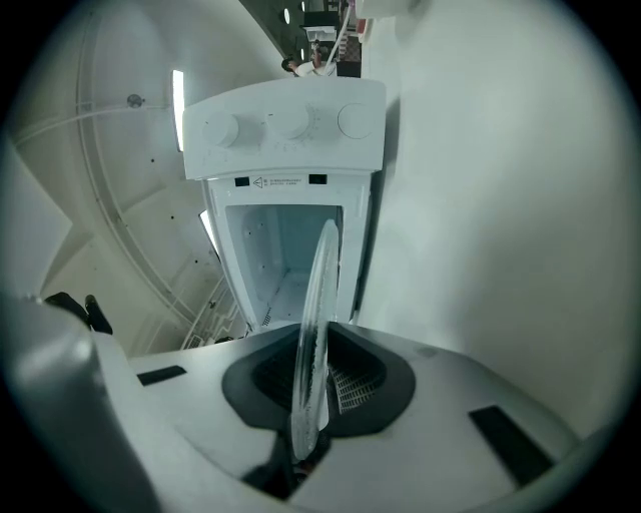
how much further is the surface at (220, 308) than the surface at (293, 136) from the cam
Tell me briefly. Roughly 265.5 centimetres farther from the camera.
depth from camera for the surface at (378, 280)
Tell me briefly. Estimated at 21.1 centimetres.
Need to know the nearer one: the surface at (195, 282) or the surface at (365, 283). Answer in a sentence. The nearer one is the surface at (365, 283).
